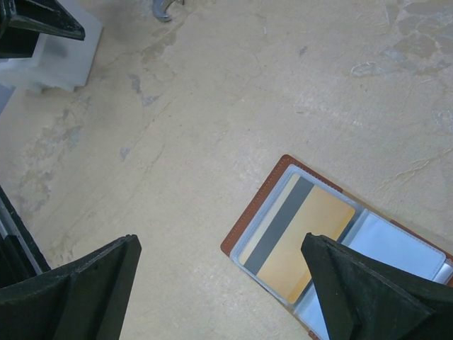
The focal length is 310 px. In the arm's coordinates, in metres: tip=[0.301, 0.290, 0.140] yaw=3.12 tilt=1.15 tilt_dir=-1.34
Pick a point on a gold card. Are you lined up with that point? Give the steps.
Gold card: pixel (308, 210)
Where the gripper would land if it went straight down: (289, 241)
Gap right in the picture ≈ 0.017 m
Gap up in the picture ≈ 0.022 m
Picture right, in the arm's axes = (cos(yaw), sin(yaw)) = (cos(3.12), sin(3.12)) = (-1.000, 0.022)
Picture up, in the arm's axes = (-sin(yaw), cos(yaw)) = (-0.022, -1.000)
Move = gap right * picture right + gap up * picture up = 0.017 * (-1.000, 0.022) + 0.022 * (-0.022, -1.000) = (-0.017, -0.022) m
Goal = tip + move = (0.301, 0.290) + (-0.017, -0.022) = (0.284, 0.268) m
Length of the move = sqrt((-0.017)^2 + (-0.022)^2) = 0.028 m
Lined up (within 0.02 m)? 0.028 >= 0.02, so no
